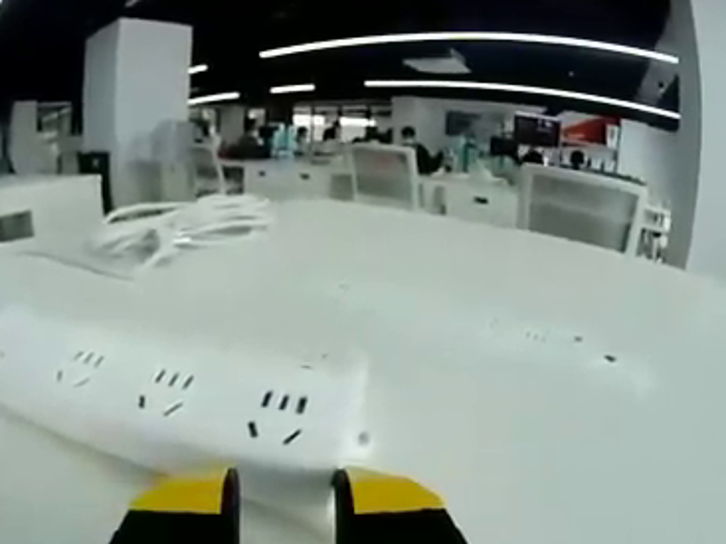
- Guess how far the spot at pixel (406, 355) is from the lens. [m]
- 0.266 meters
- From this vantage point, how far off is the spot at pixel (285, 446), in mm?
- 139 millimeters
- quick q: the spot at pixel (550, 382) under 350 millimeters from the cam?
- yes
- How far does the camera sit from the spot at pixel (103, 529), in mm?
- 105 millimeters
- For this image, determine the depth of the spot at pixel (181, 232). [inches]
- 17.2 inches
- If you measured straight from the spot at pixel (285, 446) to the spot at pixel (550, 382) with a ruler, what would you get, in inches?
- 7.2 inches
